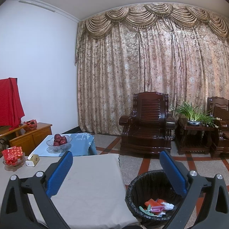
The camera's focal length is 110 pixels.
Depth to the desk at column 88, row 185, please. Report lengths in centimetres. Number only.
50.4
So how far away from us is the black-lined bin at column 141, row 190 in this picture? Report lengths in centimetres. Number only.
49.9
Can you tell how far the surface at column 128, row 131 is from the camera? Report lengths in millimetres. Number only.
1644
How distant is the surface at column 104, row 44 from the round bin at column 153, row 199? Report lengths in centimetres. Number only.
300.9
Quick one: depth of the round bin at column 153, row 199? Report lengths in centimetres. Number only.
51.8
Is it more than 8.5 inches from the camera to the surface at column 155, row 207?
yes
